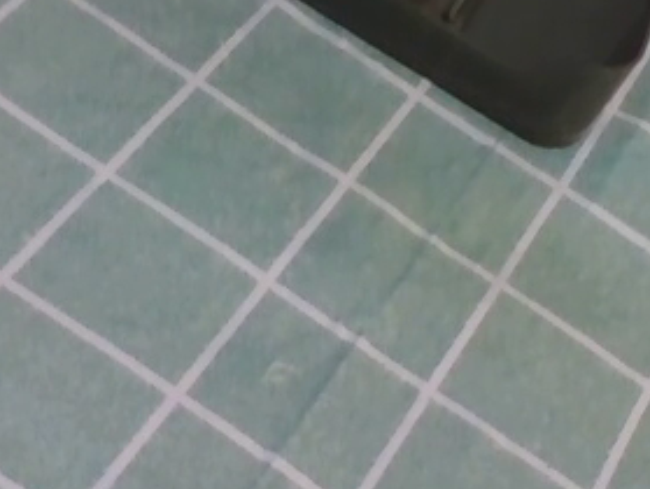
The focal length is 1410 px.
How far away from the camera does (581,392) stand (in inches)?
13.99

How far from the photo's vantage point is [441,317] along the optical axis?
1.166 ft

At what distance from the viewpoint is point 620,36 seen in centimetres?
42.9

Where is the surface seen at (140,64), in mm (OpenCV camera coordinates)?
(-48, -47, 373)

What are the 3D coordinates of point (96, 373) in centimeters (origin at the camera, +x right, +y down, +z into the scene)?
(-5.1, 2.9, 32.3)

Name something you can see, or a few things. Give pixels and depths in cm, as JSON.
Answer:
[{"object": "rack", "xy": [567, 40], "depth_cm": 42.3}]

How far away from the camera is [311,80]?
385 mm

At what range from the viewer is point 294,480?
1.055 ft

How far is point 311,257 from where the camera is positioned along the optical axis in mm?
355

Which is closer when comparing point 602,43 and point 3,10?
point 3,10

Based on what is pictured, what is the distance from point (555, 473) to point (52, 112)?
0.15 m

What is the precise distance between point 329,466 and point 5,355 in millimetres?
77

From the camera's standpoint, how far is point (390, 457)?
1.086 ft

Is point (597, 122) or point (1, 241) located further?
point (597, 122)

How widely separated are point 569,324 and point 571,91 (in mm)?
63

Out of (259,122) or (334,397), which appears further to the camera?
(259,122)

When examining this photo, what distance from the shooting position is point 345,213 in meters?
0.36

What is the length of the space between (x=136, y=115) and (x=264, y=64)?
4.1 centimetres
